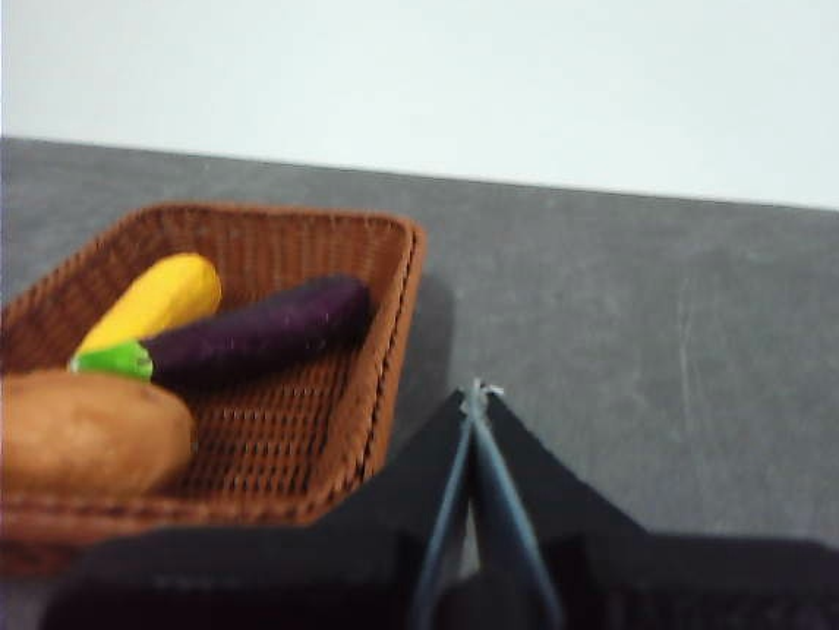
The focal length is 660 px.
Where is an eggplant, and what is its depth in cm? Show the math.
Location: (239, 345)
Edges: (215, 315), (236, 381)
Apparent size = √((236 - 215)² + (381 - 315)²) = 69 px
True size ≈ 3.5 cm
Depth = focal length · true size / apparent size = 660 · 3.5 / 69 = 33.5 cm
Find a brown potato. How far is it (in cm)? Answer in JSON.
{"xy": [82, 432], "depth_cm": 24.4}
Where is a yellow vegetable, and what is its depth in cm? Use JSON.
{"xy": [177, 292], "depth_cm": 36.8}
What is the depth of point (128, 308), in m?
0.347
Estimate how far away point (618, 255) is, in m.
0.605
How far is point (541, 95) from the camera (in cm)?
72.7
